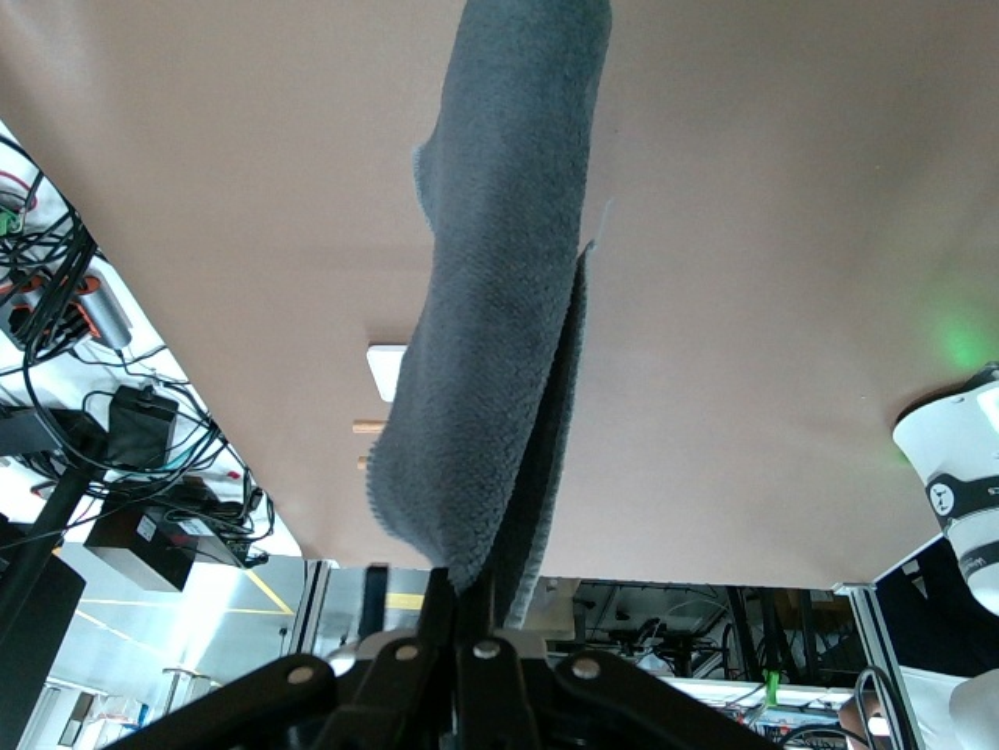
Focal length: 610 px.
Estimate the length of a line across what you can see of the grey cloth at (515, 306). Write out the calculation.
Real size: about 5.0 cm
Edge pixels: (428, 293), (583, 316)
Size in the image = sqrt((583 - 428)^2 + (316 - 293)^2) = 157 px
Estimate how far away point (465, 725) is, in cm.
8.9
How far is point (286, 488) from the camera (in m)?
1.030
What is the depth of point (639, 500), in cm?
97.8
